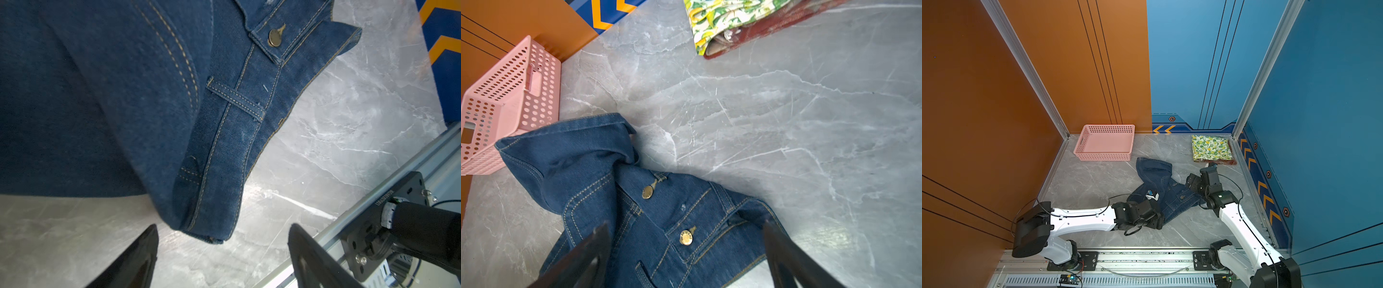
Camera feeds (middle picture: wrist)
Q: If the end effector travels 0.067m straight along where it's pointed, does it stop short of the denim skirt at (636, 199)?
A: Yes
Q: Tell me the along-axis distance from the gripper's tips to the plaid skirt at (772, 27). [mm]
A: 220mm
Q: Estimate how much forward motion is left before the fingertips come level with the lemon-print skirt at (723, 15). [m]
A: 0.20m
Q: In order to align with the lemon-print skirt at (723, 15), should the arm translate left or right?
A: Right
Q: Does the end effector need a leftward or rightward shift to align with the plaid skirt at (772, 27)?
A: Right
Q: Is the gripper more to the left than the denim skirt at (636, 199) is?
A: No
